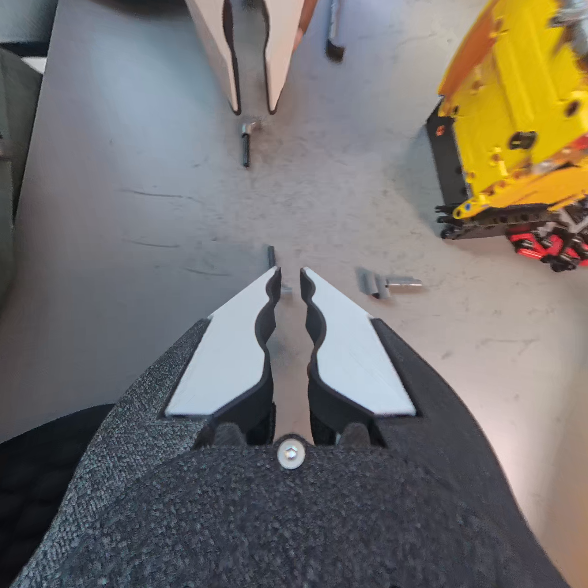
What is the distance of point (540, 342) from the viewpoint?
0.588ft

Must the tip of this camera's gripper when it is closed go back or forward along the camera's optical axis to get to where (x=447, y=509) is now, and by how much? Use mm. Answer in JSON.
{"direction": "back", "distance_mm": 109}

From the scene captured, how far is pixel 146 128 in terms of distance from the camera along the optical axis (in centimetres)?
18.4

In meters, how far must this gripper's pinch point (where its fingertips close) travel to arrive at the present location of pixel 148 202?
0.12

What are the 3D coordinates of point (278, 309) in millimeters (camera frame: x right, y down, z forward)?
(-11, 11, 169)

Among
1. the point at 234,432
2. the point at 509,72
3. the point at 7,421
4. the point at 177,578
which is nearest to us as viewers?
the point at 177,578

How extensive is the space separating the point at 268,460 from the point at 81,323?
169 millimetres

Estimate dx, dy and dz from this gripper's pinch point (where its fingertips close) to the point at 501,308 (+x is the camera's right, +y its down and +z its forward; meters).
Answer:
(0.153, 0.025, 0.029)

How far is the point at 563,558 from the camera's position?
0.15m

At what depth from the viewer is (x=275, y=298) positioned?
0.13 metres

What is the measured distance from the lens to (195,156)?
7.22 inches

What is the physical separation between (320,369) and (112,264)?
16.3 centimetres

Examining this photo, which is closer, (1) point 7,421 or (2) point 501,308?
(1) point 7,421

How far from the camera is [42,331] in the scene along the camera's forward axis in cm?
15.4

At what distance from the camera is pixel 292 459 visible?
52 millimetres

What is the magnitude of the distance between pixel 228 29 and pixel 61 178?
0.15m

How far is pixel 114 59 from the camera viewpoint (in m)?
0.19

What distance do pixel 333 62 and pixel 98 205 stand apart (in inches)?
8.59

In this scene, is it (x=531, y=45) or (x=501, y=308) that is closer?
(x=531, y=45)

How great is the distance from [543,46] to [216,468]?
0.642 ft

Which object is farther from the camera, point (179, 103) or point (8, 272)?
point (179, 103)

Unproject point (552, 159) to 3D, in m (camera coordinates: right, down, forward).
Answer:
(0.114, -0.059, 0.109)

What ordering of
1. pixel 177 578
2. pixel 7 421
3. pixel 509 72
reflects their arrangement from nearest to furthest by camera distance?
pixel 177 578, pixel 509 72, pixel 7 421

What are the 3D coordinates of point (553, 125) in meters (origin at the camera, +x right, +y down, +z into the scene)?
(0.111, -0.072, 0.105)

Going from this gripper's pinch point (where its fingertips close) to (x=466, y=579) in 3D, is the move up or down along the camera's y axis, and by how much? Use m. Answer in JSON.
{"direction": "down", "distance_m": 0.057}

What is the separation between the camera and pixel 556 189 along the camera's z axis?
143mm

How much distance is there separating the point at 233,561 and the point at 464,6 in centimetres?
40.0
